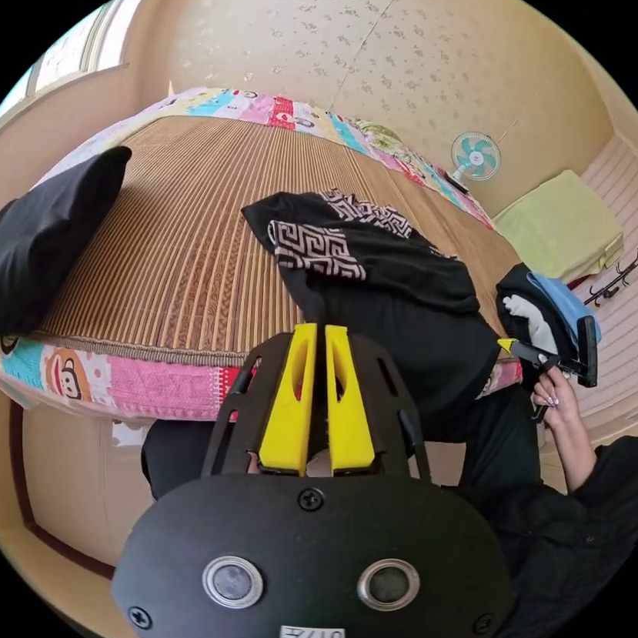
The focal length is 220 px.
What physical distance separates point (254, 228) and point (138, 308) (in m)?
0.185

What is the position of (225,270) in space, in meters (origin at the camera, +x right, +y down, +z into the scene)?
(-0.113, -0.060, 0.249)

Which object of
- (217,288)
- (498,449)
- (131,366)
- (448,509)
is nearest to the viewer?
(448,509)

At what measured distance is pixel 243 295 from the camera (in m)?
0.239

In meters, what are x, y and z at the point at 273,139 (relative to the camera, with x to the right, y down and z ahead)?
(-0.135, -0.534, 0.515)

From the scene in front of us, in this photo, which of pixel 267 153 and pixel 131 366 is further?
pixel 267 153

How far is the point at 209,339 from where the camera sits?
203mm

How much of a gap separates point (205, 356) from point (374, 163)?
879 millimetres

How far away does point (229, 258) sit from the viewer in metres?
0.260

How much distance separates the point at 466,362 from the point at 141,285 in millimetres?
473

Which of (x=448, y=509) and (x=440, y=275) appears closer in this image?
(x=448, y=509)

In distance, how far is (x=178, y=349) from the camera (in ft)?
0.611

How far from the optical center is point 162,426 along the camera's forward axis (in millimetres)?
188

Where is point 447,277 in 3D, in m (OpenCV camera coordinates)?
(0.258, -0.086, 0.392)

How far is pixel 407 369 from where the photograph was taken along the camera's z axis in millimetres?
276

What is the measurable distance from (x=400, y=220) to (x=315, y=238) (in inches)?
11.29

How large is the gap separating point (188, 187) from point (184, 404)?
13.87 inches

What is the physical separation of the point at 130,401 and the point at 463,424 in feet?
2.350

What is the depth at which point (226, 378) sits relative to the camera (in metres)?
0.195

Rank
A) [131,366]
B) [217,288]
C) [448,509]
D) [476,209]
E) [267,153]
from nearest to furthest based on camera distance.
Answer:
[448,509] < [131,366] < [217,288] < [267,153] < [476,209]

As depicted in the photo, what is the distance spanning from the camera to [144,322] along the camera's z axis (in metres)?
0.183

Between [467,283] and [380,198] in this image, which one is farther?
[380,198]

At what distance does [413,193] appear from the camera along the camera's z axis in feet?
2.271
